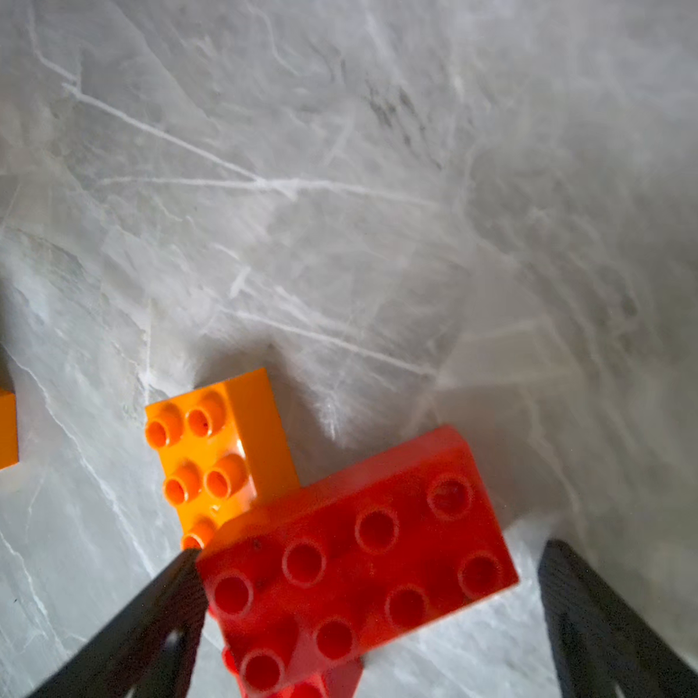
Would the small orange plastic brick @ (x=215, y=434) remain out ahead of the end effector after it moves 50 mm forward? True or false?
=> False.
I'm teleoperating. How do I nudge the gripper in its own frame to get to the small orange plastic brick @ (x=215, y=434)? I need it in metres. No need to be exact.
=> Left 0.04 m, then up 0.02 m, then forward 0.02 m.
